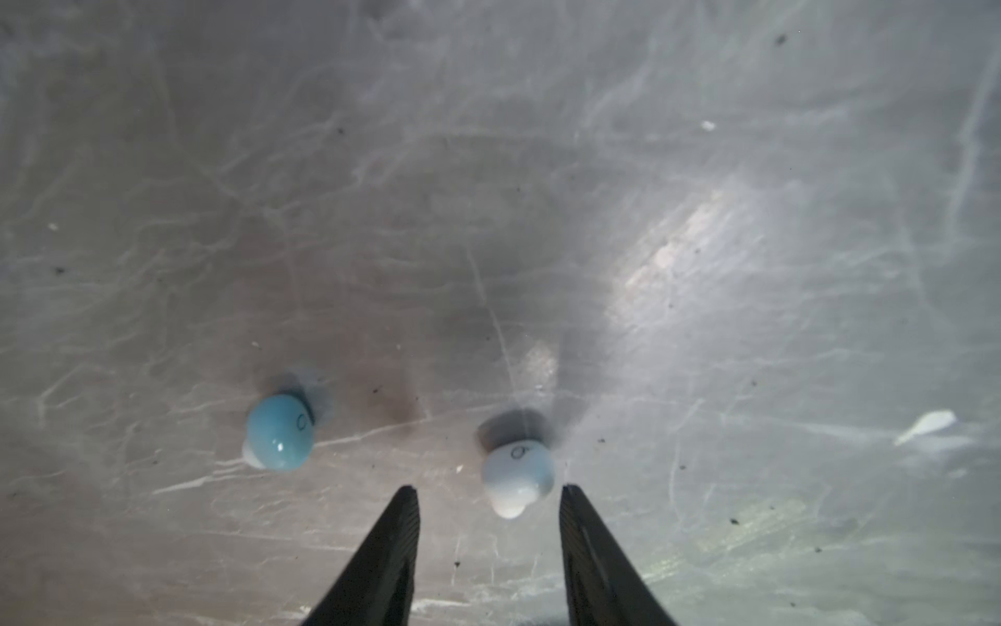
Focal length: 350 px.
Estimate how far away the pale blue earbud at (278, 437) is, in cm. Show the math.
Real size ~ 2.0 cm
Opposite edges: (275, 469), (284, 394)
Size in the image = sqrt((284 - 275)**2 + (469 - 394)**2) = 76 px
Depth = focal length * real size / size in the image = 350 * 2.0 / 76 = 9.2 cm
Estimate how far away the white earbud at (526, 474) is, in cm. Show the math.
Real size ~ 2.0 cm
Opposite edges: (486, 490), (553, 465)
Size in the image = sqrt((553 - 486)**2 + (490 - 465)**2) = 72 px
Depth = focal length * real size / size in the image = 350 * 2.0 / 72 = 9.7 cm
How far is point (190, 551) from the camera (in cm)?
15.6
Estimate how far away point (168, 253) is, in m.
0.087
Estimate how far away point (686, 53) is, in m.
0.060
